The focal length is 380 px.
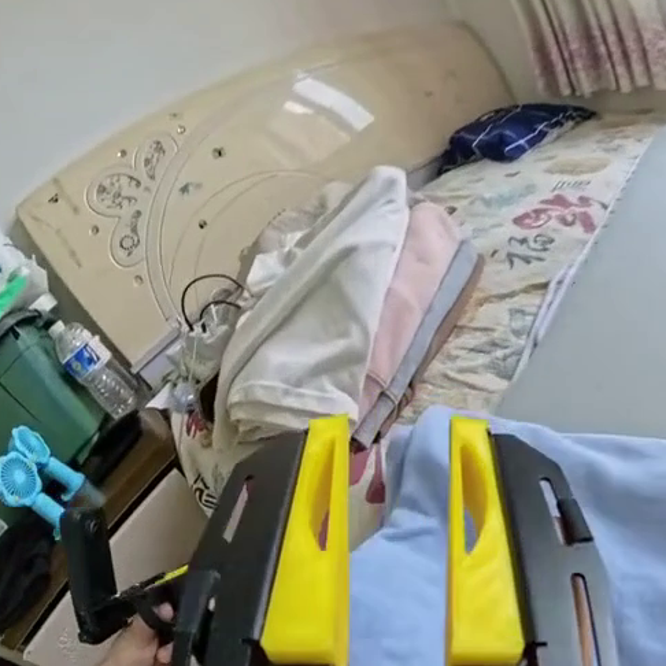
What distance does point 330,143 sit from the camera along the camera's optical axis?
4.457 feet

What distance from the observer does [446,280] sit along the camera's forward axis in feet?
1.913

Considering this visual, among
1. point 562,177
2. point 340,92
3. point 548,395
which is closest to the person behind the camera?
point 548,395

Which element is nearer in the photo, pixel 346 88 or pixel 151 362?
pixel 151 362

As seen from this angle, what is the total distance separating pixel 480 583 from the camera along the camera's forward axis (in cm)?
5.7

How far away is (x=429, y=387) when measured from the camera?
1.652 feet

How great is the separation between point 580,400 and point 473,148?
135.3 centimetres

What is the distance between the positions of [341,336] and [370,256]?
107 mm

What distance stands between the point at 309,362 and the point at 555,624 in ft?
1.268

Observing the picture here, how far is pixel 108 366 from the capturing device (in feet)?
2.999

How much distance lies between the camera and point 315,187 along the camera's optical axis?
132.3cm

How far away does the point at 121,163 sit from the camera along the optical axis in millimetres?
1083

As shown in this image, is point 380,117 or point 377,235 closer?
point 377,235

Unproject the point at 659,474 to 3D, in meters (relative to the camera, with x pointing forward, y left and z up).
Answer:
(0.218, -0.257, -0.098)

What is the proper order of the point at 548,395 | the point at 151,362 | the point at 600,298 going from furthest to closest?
the point at 151,362
the point at 600,298
the point at 548,395

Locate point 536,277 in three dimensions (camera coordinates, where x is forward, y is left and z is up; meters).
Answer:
(0.598, -0.335, 0.107)

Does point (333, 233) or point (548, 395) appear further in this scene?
point (333, 233)

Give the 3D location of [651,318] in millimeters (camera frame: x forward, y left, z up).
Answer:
(361, -368, 39)

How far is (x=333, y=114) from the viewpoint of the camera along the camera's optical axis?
137.3 centimetres

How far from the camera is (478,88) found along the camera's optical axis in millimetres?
1697

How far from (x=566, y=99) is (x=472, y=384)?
189.4 cm

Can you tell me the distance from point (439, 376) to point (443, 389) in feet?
0.110

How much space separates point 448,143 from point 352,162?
43.7 cm
